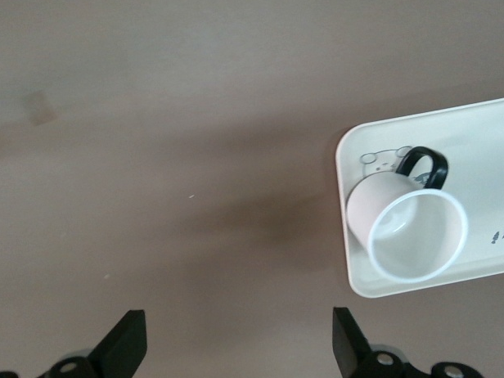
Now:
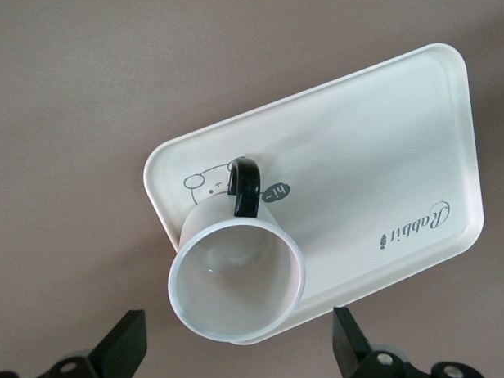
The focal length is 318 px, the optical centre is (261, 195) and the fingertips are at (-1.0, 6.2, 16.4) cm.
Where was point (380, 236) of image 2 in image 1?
[494, 233]
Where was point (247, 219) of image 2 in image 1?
[439, 191]
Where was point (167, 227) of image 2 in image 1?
[342, 188]
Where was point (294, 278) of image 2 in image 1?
[453, 242]
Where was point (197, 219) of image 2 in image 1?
[384, 186]
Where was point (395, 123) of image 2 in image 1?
out of view
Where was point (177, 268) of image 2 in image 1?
[381, 217]
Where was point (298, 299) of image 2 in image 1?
[455, 258]
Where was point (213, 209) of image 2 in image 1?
[396, 181]
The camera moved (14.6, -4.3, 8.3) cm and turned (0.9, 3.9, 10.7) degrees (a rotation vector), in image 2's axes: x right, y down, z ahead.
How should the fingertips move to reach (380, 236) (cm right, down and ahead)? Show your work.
Same point in image 1: (494, 233)
Lens distortion: small
Corrected for the turn = (494, 233) rotated by (-0.9, -3.9, -10.7) degrees = (466, 196)
Disparity in x = 466 − 380 = 86 px
Pixels from centre = 466 − 261 = 205 px
Depth = (focal length × move right − pixels from centre × move ahead) / disparity = (318 × 14.6 − 205 × 8.3) / 86 = (4642.8 − 1701.5) / 86 = 2941.3 / 86 = 34.2 cm
Right of the camera = (x − centre x) × depth / focal length = (380 − 261) × 34.2 / 318 = 12.8 cm
Down from the camera = (y − centre y) × depth / focal length = (236 − 195) × 34.2 / 318 = 4.4 cm
Offset = (right, down, depth) − fingertips = (12.8, 4.4, 34.2) − (-1.0, 6.2, 16.4) = (13.8, -1.8, 17.8) cm
Between the fingers? no
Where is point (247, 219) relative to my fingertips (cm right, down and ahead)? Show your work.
Same point in image 1: (439, 191)
Lens distortion: small
Corrected for the turn = (439, 191) rotated by (-0.9, -3.9, -10.7) degrees = (408, 166)
Disparity in x = 408 − 247 = 161 px
Pixels from centre = 408 − 261 = 147 px
Depth = (focal length × move right − pixels from centre × move ahead) / disparity = (318 × 14.6 − 147 × 8.3) / 161 = (4642.8 − 1220.1) / 161 = 3422.7 / 161 = 21.3 cm
Right of the camera = (x − centre x) × depth / focal length = (247 − 261) × 21.3 / 318 = -0.9 cm
Down from the camera = (y − centre y) × depth / focal length = (219 − 195) × 21.3 / 318 = 1.6 cm
Offset = (right, down, depth) − fingertips = (-0.9, 1.6, 21.3) − (-1.0, 6.2, 16.4) = (0.1, -4.6, 4.9) cm
Between the fingers? no
